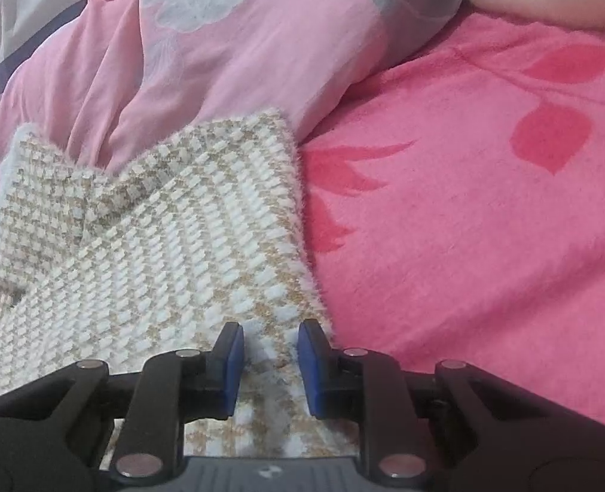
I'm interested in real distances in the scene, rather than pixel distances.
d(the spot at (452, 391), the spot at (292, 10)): 285 millimetres.
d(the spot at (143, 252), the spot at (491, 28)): 276 millimetres.
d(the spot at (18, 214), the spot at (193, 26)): 204 millimetres.
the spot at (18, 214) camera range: 303 millimetres.
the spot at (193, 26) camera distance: 303 millimetres.
